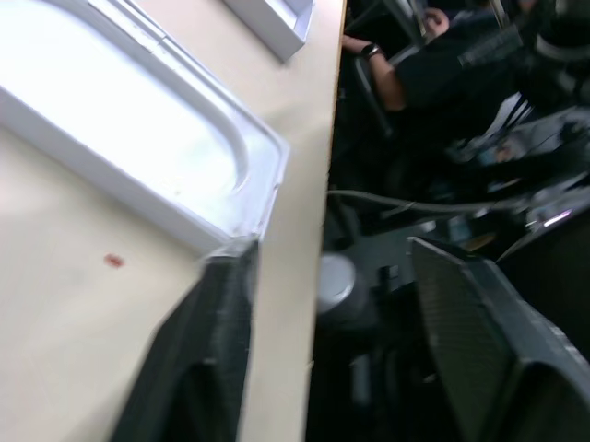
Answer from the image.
Input: Depth reading at the surface at (34, 180) in centimeters?
Output: 12.6 centimetres
Input: how far apart the surface at (275, 116) and the surface at (530, 168)
[centimeters]
Output: 92.3 centimetres
Input: Could you estimate how far the surface at (96, 147) is from the camera in centimeters?
Output: 13.7 centimetres
Input: camera to the surface at (275, 116) distance pls
[centimeters]
Output: 25.5 centimetres
Input: Does the gap between the lens and the surface at (198, 64) exceed 10 centimetres?
Output: Yes
